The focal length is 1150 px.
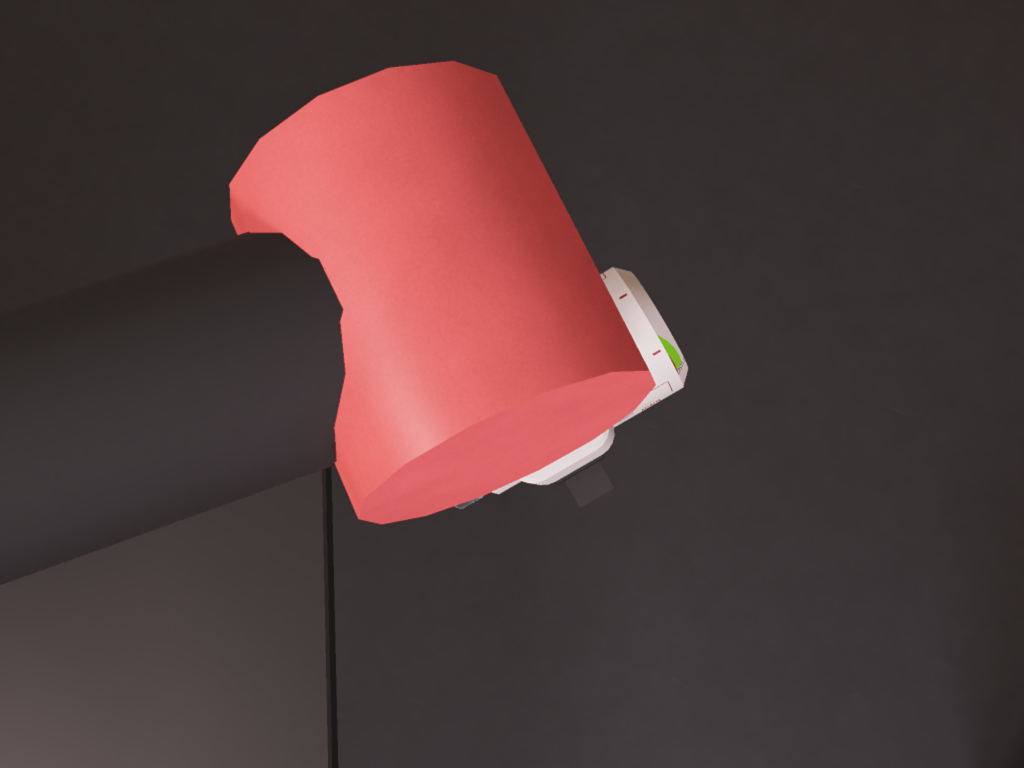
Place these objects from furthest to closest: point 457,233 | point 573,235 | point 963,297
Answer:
point 963,297
point 573,235
point 457,233

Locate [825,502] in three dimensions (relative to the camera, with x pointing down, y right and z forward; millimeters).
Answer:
(153, 404, 1477)

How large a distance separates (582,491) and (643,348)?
7.1cm

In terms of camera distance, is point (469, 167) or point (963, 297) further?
point (963, 297)

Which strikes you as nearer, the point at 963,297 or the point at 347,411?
the point at 347,411

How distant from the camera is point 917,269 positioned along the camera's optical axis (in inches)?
61.87

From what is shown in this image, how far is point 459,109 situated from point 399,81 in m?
0.016

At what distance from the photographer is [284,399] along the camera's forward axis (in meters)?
0.266

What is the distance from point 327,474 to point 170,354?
0.448m

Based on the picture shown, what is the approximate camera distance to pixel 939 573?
57.13 inches

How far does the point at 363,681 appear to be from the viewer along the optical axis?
1.409 meters

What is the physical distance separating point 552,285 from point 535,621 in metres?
1.207

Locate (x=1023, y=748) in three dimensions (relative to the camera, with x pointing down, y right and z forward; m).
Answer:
(0.442, 0.621, 1.390)

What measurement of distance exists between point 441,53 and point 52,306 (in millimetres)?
1472

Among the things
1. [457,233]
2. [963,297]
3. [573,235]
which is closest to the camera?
[457,233]

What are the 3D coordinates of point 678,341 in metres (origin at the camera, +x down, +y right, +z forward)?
(-0.057, 0.224, 1.539)

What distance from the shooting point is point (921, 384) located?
1.524 metres

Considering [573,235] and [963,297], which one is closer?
[573,235]

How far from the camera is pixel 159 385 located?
259 mm

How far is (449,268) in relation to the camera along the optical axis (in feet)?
0.859

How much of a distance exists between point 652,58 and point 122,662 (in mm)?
1263

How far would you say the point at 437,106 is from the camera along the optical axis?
0.911 ft

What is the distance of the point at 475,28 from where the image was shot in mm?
1678
